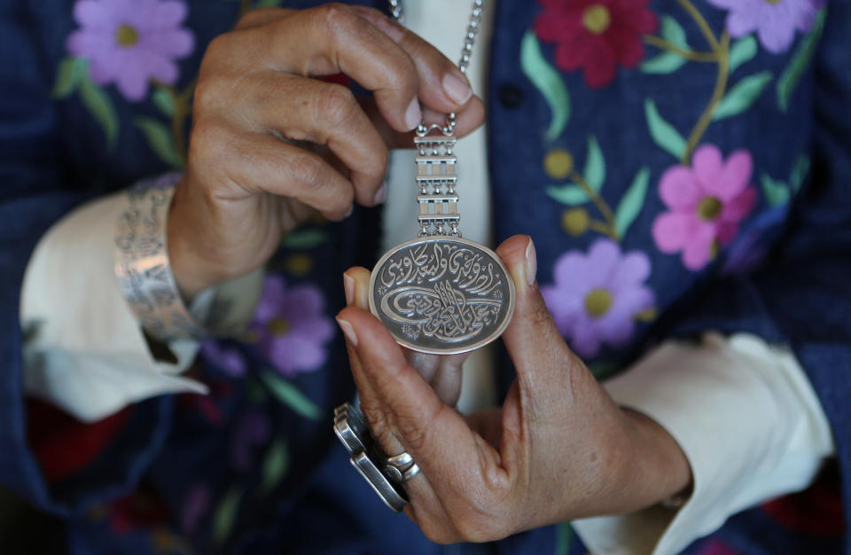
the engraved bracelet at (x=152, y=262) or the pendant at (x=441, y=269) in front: The pendant.
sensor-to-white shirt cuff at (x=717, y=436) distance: 37.1 cm.
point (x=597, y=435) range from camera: 31.0 cm.
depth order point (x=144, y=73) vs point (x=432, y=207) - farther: Point (x=144, y=73).
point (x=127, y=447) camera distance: 48.6 cm.
